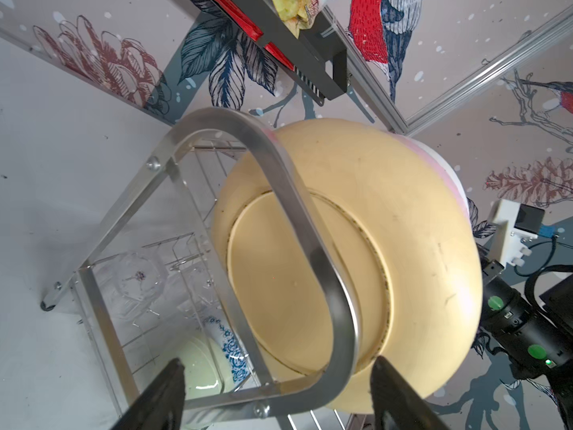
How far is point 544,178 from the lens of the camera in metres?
0.64

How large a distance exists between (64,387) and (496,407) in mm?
816

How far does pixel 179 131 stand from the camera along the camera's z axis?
0.16m

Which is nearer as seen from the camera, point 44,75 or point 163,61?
point 44,75

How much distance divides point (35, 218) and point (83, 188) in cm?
8.5

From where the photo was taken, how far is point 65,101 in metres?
0.49

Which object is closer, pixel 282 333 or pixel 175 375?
pixel 175 375

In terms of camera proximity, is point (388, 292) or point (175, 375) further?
point (388, 292)

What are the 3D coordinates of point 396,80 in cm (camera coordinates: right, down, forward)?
(30.4, -35.0, 75.8)

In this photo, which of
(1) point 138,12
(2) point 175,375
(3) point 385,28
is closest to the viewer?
(2) point 175,375

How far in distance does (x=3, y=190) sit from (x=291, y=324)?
455 mm

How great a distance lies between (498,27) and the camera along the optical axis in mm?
689

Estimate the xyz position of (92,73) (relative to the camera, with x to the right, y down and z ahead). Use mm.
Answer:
(-424, -289, 568)

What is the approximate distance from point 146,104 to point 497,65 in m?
0.94

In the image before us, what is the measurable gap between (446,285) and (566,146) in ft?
2.49

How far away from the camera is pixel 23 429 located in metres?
0.29

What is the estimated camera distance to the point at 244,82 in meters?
0.68

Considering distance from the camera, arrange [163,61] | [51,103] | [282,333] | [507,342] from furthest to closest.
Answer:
1. [163,61]
2. [51,103]
3. [507,342]
4. [282,333]

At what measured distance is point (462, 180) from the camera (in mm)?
753

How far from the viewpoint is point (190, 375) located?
0.37 meters

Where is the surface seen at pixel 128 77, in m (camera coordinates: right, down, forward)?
(-0.361, -0.292, 0.595)

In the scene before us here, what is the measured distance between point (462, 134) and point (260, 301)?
2.732 feet

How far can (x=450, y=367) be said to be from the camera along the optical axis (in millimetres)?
148
